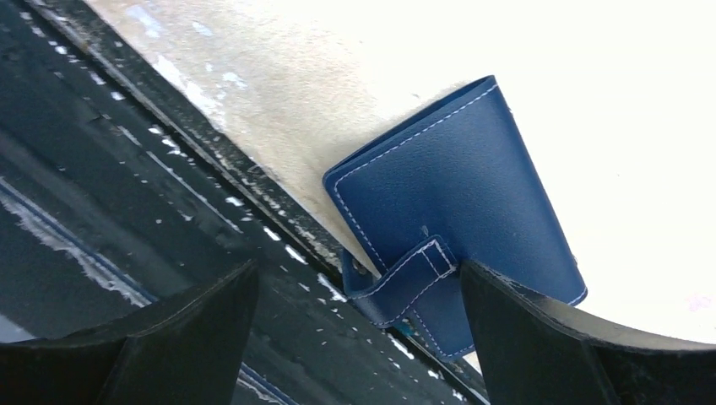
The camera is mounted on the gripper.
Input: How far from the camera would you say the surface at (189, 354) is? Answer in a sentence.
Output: Measured from the camera, the surface at (189, 354) is 8.4 centimeters away.
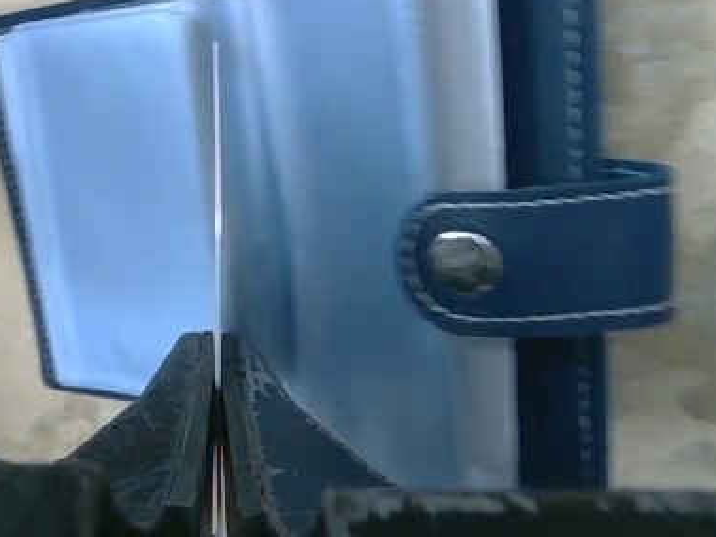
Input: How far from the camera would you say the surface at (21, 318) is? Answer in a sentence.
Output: Measured from the camera, the surface at (21, 318) is 22.8 centimeters away.
